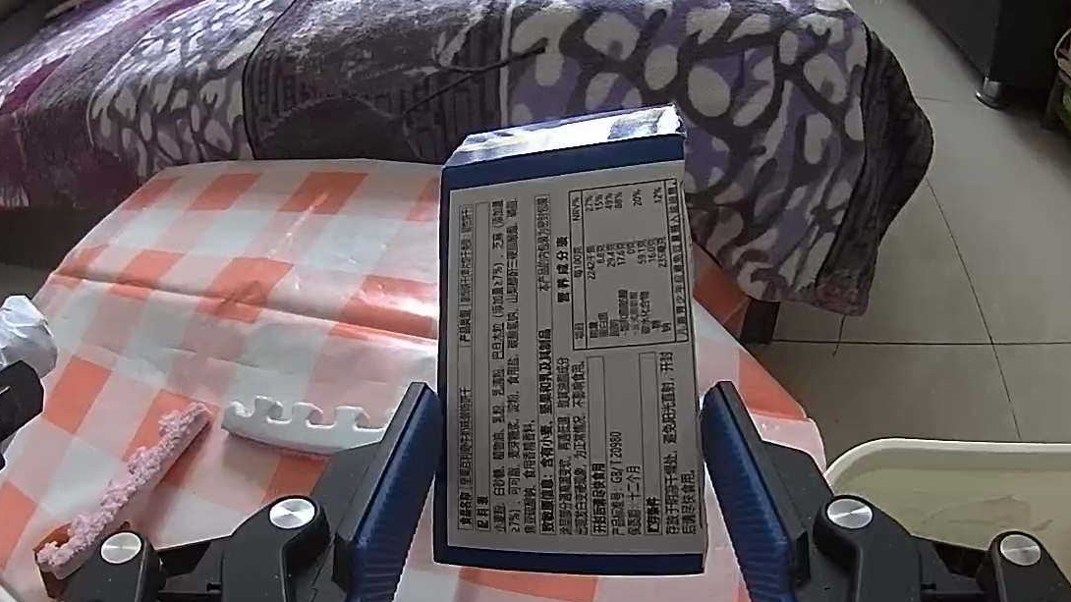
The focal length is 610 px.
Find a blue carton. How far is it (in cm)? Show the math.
Position in the image: (566, 322)
Edges: (439, 348), (693, 339)
Apparent size = sqrt((693 - 439)^2 + (348 - 339)^2) = 254 px
True size ≈ 4.9 cm
Depth = focal length * true size / apparent size = 610 * 4.9 / 254 = 11.8 cm
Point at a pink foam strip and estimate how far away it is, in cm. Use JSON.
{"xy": [140, 473], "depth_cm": 24.2}
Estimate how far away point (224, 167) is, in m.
0.494
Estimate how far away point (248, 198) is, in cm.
44.0
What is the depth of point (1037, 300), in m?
0.604
